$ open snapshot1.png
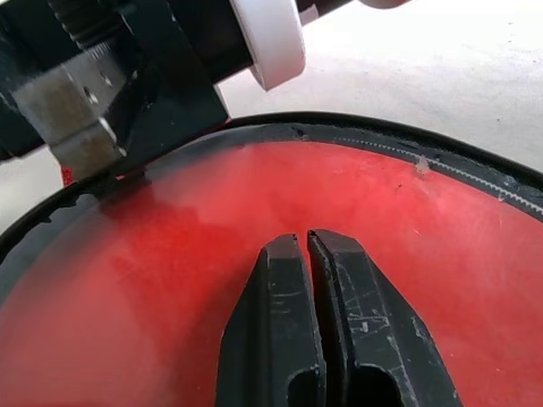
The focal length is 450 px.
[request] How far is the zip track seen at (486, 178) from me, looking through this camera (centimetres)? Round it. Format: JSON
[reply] {"estimate_cm": 13}
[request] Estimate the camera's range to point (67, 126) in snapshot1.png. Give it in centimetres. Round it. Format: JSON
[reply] {"estimate_cm": 6}
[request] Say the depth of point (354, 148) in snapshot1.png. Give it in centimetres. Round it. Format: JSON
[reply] {"estimate_cm": 14}
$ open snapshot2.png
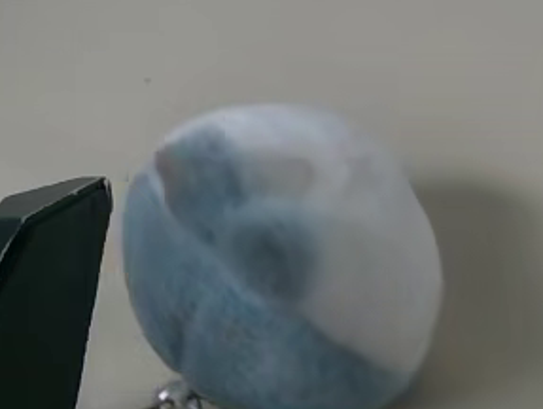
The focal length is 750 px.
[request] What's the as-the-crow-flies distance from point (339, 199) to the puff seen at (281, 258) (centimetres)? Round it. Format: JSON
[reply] {"estimate_cm": 2}
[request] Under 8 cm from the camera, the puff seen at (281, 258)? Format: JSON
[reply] {"estimate": false}
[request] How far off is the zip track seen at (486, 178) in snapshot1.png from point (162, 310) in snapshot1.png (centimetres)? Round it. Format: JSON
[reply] {"estimate_cm": 9}
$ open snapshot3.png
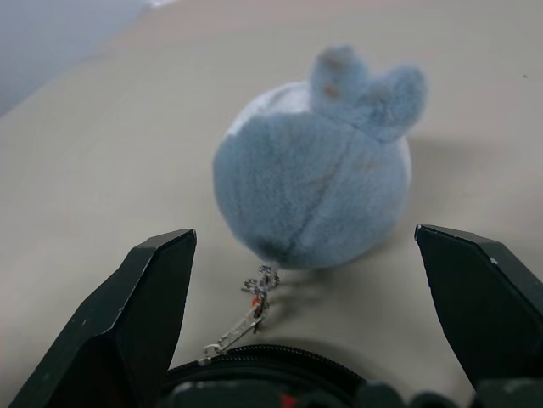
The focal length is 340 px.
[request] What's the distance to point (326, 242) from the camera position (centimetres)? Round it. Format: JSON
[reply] {"estimate_cm": 11}
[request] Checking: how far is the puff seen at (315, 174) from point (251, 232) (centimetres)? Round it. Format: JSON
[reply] {"estimate_cm": 3}
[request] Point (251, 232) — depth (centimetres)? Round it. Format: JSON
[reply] {"estimate_cm": 12}
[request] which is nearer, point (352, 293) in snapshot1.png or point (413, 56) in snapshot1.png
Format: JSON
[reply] {"estimate": "point (352, 293) in snapshot1.png"}
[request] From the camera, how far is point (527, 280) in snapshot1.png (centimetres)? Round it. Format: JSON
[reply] {"estimate_cm": 10}
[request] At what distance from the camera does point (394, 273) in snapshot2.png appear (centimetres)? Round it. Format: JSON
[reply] {"estimate_cm": 15}
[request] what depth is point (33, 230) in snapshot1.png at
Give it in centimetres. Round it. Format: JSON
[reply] {"estimate_cm": 12}
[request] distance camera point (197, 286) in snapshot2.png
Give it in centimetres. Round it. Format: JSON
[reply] {"estimate_cm": 15}
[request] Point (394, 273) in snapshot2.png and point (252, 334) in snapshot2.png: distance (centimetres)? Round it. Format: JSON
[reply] {"estimate_cm": 3}
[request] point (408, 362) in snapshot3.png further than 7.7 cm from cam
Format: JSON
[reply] {"estimate": true}
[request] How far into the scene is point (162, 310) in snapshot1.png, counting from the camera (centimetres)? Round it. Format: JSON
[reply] {"estimate_cm": 10}
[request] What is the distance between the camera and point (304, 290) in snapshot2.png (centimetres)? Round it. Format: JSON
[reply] {"estimate_cm": 14}
